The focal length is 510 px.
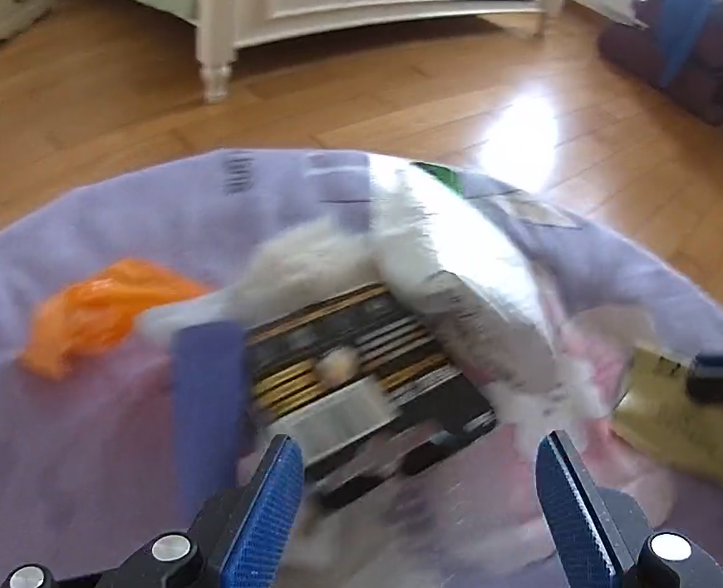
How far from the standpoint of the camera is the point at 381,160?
11.56 inches

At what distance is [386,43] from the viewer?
1.814 meters

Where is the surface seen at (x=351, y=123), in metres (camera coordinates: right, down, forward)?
(-0.035, -0.469, 1.365)

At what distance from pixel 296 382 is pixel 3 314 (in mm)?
151

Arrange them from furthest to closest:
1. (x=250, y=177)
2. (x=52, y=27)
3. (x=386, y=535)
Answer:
(x=52, y=27) → (x=250, y=177) → (x=386, y=535)

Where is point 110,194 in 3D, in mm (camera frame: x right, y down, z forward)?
(-131, -53, 242)

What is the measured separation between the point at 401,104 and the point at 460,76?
38.0 centimetres

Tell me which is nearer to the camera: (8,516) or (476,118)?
(8,516)

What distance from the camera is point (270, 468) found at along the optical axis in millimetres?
97

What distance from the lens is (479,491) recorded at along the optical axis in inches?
7.09

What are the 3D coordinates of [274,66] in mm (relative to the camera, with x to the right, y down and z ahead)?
(-296, -744, 1553)

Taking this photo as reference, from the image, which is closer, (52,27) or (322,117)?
(322,117)

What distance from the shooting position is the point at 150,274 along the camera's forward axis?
200 mm

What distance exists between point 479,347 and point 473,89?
170.3 centimetres

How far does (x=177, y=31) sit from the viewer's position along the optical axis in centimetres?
169.9

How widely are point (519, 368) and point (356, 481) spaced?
68 millimetres

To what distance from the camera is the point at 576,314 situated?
242mm

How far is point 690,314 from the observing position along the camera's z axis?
0.819 feet

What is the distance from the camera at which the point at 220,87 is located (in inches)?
52.87

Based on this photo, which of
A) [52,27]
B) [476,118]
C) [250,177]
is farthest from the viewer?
[52,27]

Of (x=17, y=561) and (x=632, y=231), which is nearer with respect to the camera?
(x=17, y=561)

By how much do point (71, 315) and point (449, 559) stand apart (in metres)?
0.161

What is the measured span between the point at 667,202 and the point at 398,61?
1.036m
